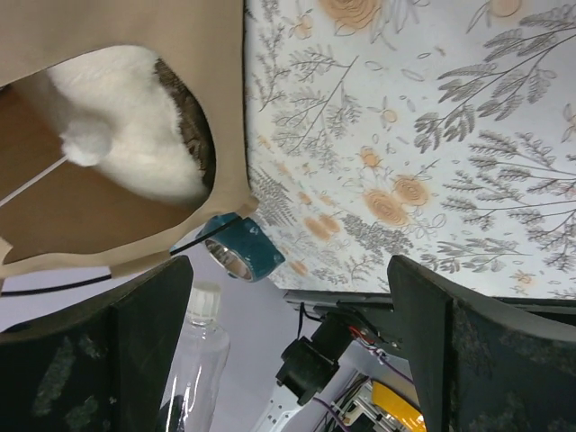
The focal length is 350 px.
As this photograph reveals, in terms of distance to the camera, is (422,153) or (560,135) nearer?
(560,135)

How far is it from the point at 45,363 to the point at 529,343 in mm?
86

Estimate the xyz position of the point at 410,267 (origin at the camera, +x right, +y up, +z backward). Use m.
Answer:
(0.042, -0.017, -0.124)

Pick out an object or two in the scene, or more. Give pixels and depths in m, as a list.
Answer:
- pom-pom (85, 144): 0.288 m
- tent (136, 27): 0.191 m
- cushion (144, 117): 0.308 m

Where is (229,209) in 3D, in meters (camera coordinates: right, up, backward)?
(-0.082, 0.014, -0.472)

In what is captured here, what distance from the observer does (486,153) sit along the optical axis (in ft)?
0.628

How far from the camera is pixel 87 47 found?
186mm

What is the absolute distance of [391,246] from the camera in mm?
339

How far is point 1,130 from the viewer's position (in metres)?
0.441

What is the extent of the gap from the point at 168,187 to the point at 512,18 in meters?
0.362

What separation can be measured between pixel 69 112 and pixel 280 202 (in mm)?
246

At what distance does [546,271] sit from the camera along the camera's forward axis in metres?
0.223

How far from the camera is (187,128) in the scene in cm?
35.3

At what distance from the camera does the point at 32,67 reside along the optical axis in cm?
17.7

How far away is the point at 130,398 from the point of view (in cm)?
9.4

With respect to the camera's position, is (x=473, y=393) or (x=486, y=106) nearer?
(x=473, y=393)

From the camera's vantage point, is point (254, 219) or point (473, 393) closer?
point (473, 393)

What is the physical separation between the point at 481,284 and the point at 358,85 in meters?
0.187
